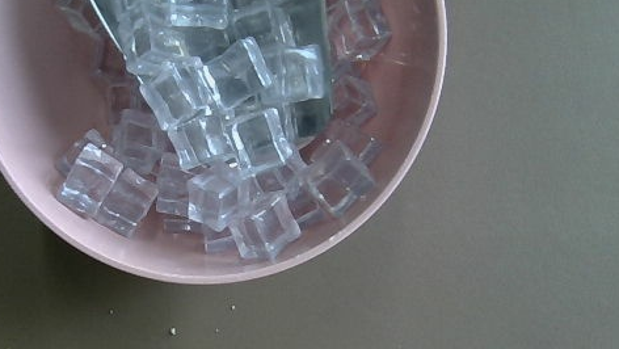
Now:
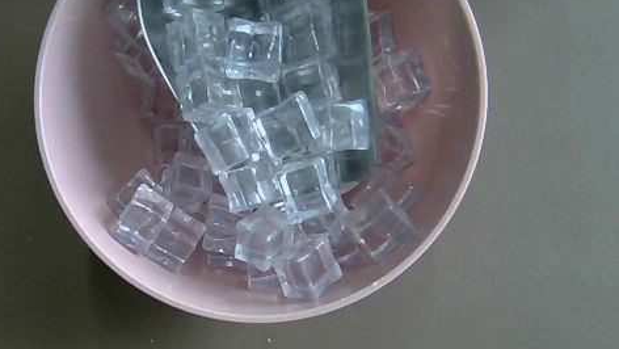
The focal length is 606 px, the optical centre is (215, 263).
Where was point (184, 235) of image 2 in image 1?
[136, 197]
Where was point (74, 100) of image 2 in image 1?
[12, 55]
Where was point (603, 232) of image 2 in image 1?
[575, 186]
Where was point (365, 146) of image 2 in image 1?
[320, 94]
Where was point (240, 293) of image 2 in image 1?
[197, 256]
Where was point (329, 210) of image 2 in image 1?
[283, 163]
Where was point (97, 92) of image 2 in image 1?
[40, 48]
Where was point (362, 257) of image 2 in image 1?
[322, 215]
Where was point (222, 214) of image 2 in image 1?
[176, 174]
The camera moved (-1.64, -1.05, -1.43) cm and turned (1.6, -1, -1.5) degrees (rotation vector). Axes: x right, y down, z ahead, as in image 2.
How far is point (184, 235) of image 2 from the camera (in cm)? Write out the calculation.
In image 1: (136, 197)
Lens distortion: small
Corrected for the turn = (136, 197) rotated by (-1.6, 1, 1.5) degrees = (148, 212)
Disparity in x = 148 - 184 = -36 px
Pixels from centre = 148 - 215 = -67 px
Depth = (focal length · move right - pixels from centre · move ahead) / disparity = (606 · (-1.64) - (-67) · (-1.43)) / (-36) = (-993.84 - 95.81) / (-36) = -1089.65 / (-36) = 30.3 cm
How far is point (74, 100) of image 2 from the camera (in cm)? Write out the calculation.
In image 1: (12, 55)
Lens distortion: small
Corrected for the turn = (12, 55) rotated by (-1.6, 1, 1.5) degrees = (31, 70)
Disparity in x = 31 - 74 = -43 px
Pixels from centre = 31 - 215 = -184 px
Depth = (focal length · move right - pixels from centre · move ahead) / disparity = (606 · (-1.64) - (-184) · (-1.43)) / (-43) = (-993.84 - 263.12) / (-43) = -1256.96 / (-43) = 29.2 cm
